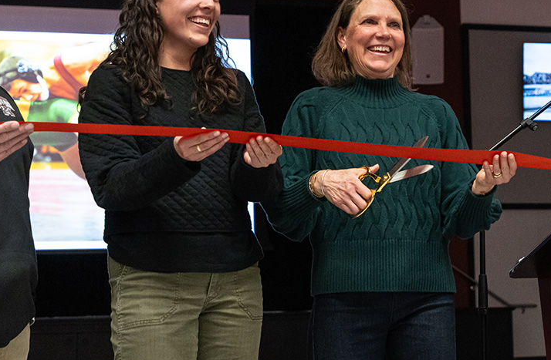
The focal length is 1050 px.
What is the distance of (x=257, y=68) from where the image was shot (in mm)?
10133

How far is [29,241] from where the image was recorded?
2.08m

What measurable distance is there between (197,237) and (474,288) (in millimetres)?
8785

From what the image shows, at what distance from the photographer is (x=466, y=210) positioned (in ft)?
7.25

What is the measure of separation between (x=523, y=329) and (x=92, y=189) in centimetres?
931

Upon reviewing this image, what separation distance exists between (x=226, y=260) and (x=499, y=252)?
907cm

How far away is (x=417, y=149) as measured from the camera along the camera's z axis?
2.13m

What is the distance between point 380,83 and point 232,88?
0.34 meters

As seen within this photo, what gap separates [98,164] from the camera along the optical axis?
208cm

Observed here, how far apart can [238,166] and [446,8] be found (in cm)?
915

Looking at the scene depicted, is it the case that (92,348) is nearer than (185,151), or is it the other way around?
(185,151)

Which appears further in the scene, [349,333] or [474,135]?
[474,135]

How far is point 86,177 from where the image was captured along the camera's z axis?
2.08m

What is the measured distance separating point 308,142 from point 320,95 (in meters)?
0.28

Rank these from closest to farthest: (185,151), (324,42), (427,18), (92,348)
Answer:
(185,151) < (324,42) < (92,348) < (427,18)

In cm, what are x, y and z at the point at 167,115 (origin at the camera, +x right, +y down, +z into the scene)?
(-22, -13, 215)

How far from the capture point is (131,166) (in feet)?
6.56

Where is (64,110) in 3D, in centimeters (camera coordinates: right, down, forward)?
(-177, -59, 911)

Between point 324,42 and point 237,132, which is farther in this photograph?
point 324,42

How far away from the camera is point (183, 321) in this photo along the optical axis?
6.73 feet

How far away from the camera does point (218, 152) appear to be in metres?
2.15

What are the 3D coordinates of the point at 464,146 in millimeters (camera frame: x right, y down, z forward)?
(427, -74, 2350)

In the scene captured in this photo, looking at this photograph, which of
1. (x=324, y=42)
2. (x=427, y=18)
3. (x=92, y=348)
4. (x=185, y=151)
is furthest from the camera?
(x=427, y=18)
